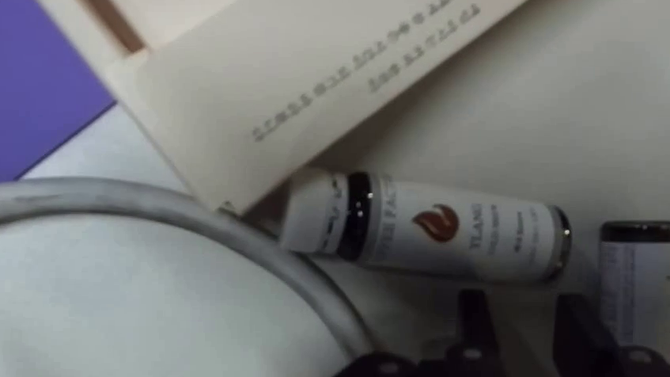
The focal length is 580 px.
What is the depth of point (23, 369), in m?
0.14
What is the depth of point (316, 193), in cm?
14.0
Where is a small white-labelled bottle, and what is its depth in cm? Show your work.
Pixel: (405, 226)
Edge pixels: (420, 271), (435, 186)
Size in pixels = √((435 - 420)² + (271 - 186)²) = 86 px
True size ≈ 2.4 cm
Distance from the camera = focal length × true size / size in pixels = 580 × 2.4 / 86 = 16.2 cm
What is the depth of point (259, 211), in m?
0.15
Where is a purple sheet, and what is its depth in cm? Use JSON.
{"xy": [8, 93], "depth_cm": 13.4}
